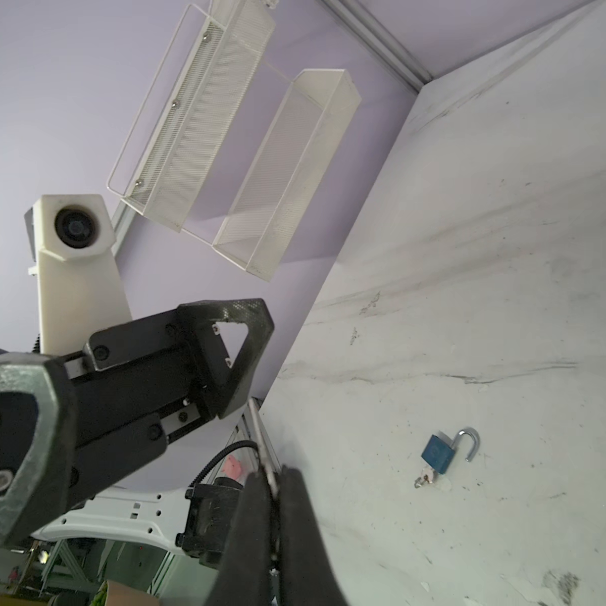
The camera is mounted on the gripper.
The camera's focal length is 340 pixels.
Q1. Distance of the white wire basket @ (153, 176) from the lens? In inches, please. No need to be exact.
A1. 23

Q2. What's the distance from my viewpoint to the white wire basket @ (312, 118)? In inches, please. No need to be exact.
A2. 25

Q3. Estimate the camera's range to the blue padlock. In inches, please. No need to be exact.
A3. 13

